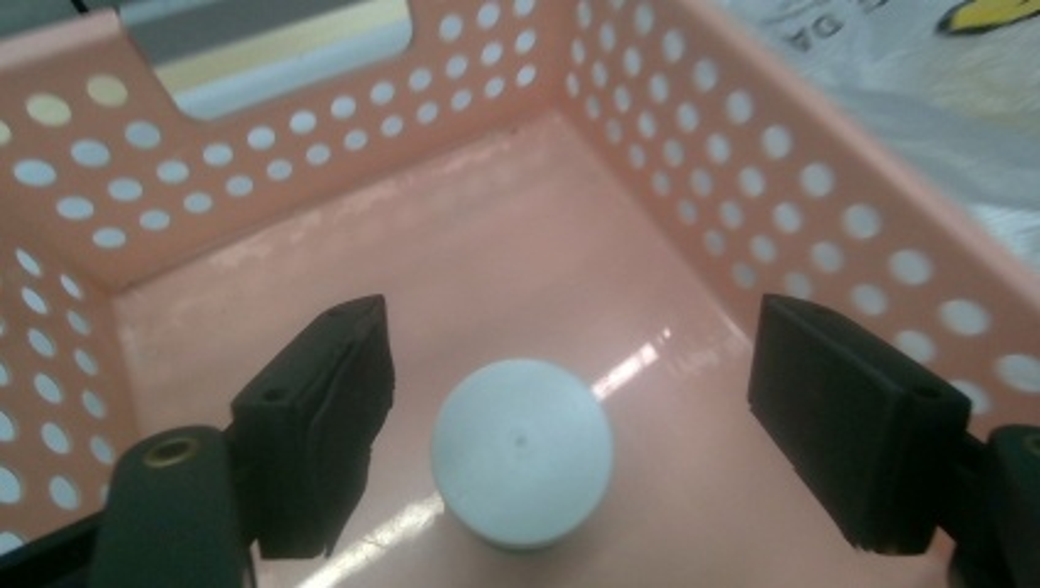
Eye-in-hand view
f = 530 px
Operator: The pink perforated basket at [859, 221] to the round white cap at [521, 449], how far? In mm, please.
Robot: About 100 millimetres.
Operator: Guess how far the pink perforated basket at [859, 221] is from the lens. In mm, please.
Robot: Maybe 132 millimetres.
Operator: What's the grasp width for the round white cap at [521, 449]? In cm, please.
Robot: Best guess: 4.0 centimetres.
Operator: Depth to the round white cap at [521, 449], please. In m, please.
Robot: I'd say 0.117 metres.
